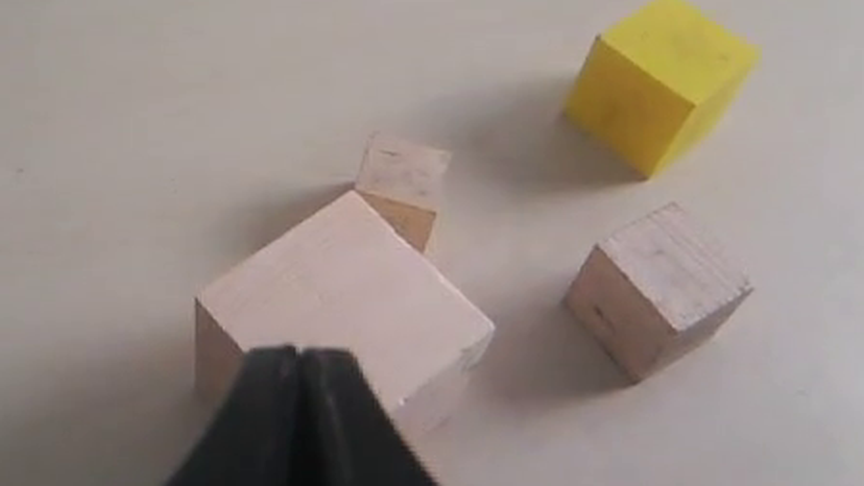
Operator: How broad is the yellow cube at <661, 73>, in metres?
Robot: Roughly 0.076 metres.
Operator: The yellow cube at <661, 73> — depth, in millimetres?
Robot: 466 millimetres, roughly.
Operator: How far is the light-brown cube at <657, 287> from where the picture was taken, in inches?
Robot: Roughly 15.6 inches.
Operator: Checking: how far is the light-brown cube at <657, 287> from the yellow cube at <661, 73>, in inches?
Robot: Looks like 4.8 inches.
